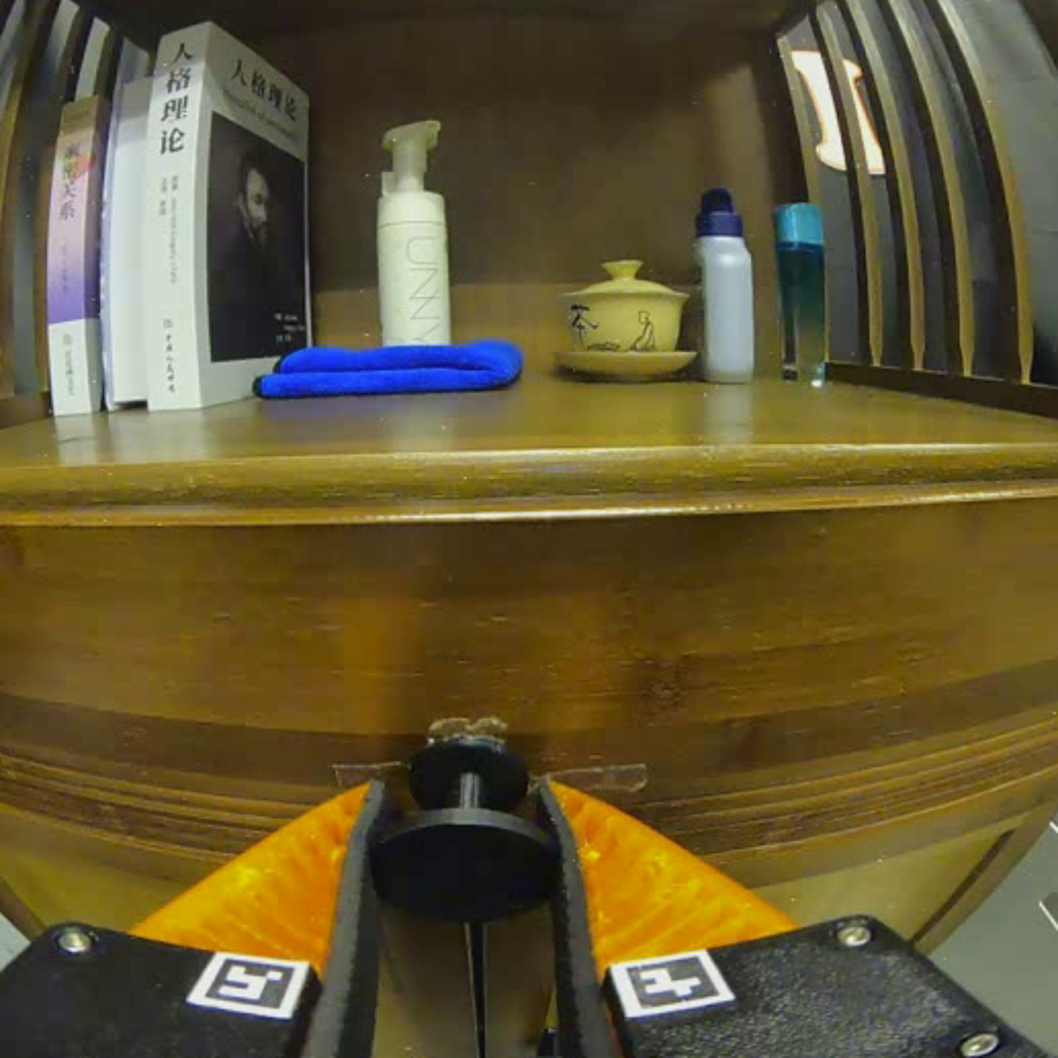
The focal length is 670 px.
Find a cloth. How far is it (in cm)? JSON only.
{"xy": [402, 367], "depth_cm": 34.7}
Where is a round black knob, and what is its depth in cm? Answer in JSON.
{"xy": [465, 864], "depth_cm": 11.0}
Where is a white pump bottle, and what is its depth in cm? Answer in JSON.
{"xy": [410, 209], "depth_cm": 36.4}
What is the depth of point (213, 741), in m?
0.154
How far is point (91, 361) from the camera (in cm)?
33.8
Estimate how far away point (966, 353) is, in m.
0.275
